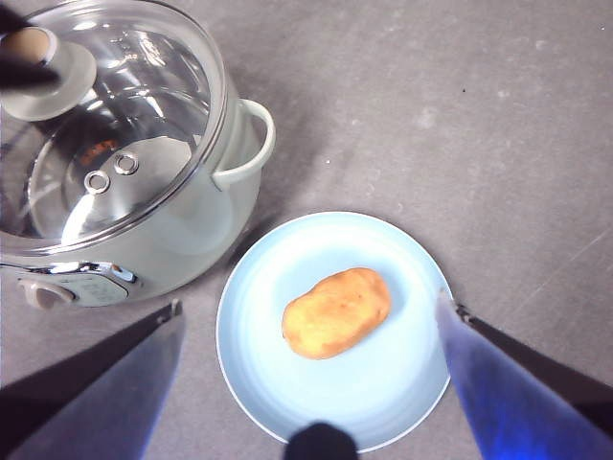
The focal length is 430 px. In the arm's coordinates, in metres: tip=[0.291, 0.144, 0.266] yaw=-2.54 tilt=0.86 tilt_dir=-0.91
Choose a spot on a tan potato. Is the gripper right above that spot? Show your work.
Tan potato: at (346, 306)
Going straight down, the gripper lands at: (330, 402)
Gap right in the image: about 0.014 m
Gap up in the image: about 0.062 m
Image right, in the arm's axes = (cos(yaw), sin(yaw)) = (cos(-2.54), sin(-2.54)) = (-0.824, -0.566)
Image up, in the arm's axes = (-sin(yaw), cos(yaw)) = (0.566, -0.824)
Move = gap right * image right + gap up * image up = 0.014 * (-0.824, -0.566) + 0.062 * (0.566, -0.824) = (0.024, -0.059) m
New position = tip + move = (0.291, 0.144) + (0.024, -0.059) = (0.315, 0.085) m
Distance to move = sqrt(0.024^2 + (-0.059)^2) = 0.064 m
Lined up (within 0.02 m)? 0.064 >= 0.02, so no
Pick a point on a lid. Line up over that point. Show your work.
Lid: at (99, 146)
Going straight down, the gripper lands at: (330, 402)
Gap right in the image: about -0.234 m
Gap up in the image: about 0.241 m
Image right, in the arm's axes = (cos(yaw), sin(yaw)) = (cos(-2.54), sin(-2.54)) = (-0.824, -0.566)
Image up, in the arm's axes = (-sin(yaw), cos(yaw)) = (0.566, -0.824)
Move = gap right * image right + gap up * image up = -0.234 * (-0.824, -0.566) + 0.241 * (0.566, -0.824) = (0.329, -0.066) m
New position = tip + move = (0.291, 0.144) + (0.329, -0.066) = (0.620, 0.078) m
Distance to move = sqrt(0.329^2 + (-0.066)^2) = 0.336 m
Lined up to begin with (within 0.02 m)? 0.336 >= 0.02, so no
